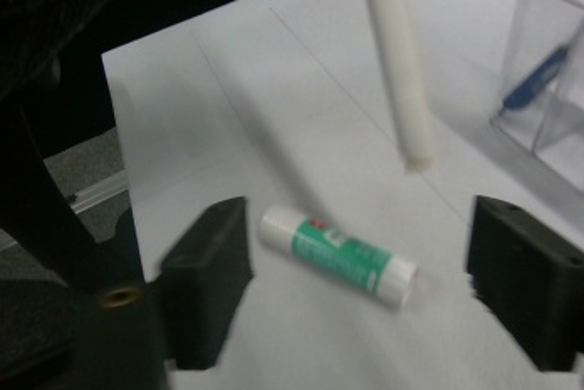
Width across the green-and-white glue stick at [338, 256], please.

roughly 2.4 cm

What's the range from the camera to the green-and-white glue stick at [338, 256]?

roughly 20.3 cm

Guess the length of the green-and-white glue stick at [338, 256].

roughly 9.8 cm

